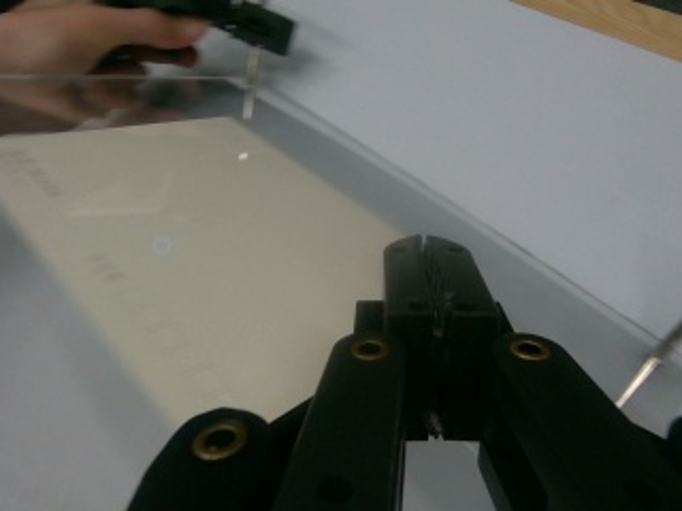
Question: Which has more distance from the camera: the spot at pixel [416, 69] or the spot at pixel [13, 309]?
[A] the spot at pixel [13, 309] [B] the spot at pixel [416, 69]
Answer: B

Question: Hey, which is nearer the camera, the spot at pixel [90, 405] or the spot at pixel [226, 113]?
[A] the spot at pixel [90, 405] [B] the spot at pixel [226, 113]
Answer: A

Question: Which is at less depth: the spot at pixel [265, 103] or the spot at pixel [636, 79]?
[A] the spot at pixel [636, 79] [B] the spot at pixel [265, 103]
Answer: A

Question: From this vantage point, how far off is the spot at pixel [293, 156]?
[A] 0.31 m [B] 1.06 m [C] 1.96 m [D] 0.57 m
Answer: A

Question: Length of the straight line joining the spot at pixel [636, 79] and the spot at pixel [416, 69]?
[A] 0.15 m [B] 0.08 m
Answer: A

